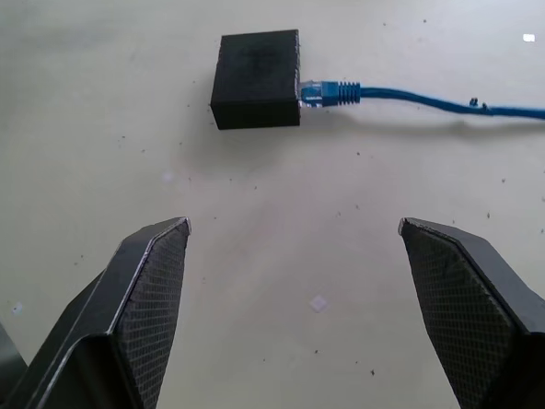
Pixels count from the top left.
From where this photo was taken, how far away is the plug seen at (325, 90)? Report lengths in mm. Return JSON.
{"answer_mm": 190}
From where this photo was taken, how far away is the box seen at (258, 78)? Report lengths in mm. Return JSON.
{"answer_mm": 194}
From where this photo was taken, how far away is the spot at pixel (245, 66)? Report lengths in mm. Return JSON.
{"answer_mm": 199}
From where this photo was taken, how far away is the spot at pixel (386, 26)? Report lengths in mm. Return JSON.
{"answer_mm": 228}
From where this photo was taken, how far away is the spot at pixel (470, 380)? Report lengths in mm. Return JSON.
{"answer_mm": 69}
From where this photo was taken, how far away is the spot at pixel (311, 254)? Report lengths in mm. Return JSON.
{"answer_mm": 154}
